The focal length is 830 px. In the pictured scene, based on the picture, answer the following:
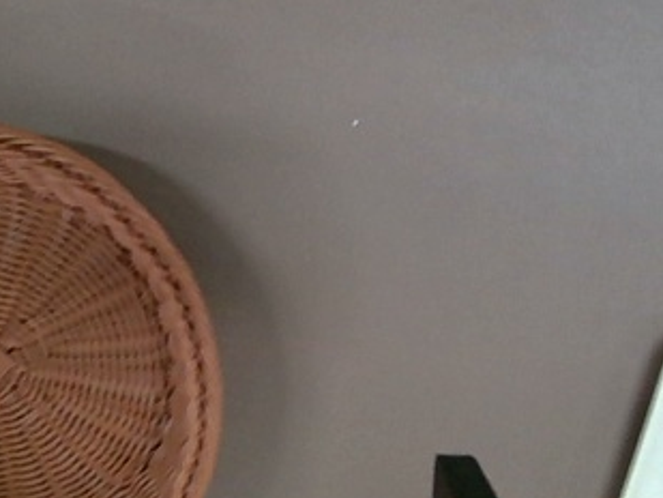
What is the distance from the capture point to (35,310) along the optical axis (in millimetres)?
473

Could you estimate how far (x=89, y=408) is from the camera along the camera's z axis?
1.592ft

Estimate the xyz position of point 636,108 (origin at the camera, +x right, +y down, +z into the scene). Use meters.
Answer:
(0.160, -0.075, 0.452)

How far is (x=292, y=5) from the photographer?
1.475 feet

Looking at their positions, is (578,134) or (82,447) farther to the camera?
(82,447)

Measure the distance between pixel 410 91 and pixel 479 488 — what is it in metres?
0.342

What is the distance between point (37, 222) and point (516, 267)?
271 mm

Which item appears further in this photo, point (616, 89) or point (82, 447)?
point (82, 447)

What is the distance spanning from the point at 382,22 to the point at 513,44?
70 mm

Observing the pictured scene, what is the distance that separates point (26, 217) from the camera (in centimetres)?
46.6

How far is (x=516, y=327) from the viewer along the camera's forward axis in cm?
47.9

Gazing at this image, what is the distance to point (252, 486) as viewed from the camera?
50.6 centimetres

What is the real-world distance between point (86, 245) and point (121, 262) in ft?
0.072

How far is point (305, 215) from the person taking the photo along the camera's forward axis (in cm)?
47.2

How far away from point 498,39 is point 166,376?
0.266m

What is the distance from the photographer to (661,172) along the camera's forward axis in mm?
458

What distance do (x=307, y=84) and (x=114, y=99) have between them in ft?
0.365

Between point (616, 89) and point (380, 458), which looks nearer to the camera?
point (616, 89)

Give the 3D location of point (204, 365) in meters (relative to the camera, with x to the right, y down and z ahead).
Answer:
(-0.066, 0.060, 0.432)

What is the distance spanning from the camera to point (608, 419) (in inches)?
19.15

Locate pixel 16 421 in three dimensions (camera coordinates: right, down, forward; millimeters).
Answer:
(-190, 104, 491)
